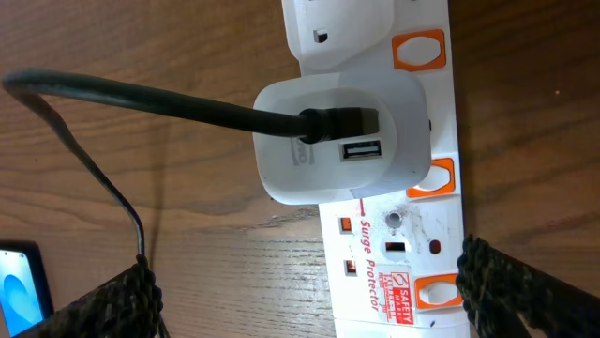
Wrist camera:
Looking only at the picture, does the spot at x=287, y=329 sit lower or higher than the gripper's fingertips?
In the picture, the spot at x=287, y=329 appears lower than the gripper's fingertips.
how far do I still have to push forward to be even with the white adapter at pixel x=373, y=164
About 2.3 centimeters.
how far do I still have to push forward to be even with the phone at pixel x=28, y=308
About 14.2 centimeters.
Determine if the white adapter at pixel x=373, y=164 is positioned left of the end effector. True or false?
False
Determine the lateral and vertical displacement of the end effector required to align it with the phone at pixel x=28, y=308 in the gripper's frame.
Aligning the claw with the phone at pixel x=28, y=308 in the gripper's own frame takes 26.8 centimeters to the left and 18.1 centimeters down.
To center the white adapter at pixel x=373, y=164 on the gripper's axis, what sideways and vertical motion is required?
Move 2.6 centimeters to the right and 2.9 centimeters up.
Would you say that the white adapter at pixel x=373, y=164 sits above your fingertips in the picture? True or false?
True.
